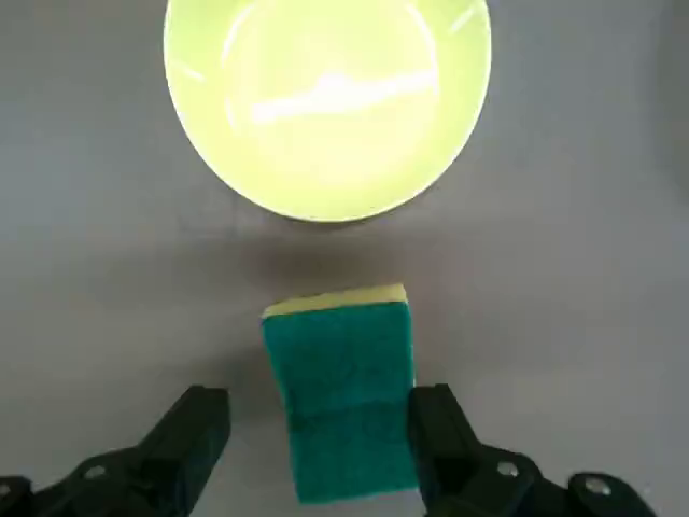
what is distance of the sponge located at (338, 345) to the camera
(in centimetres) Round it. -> 19
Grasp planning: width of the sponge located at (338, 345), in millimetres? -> 60
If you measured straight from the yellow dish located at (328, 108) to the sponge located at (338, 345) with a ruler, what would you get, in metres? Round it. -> 0.11
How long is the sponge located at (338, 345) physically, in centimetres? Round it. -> 10
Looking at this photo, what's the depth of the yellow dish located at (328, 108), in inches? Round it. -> 8
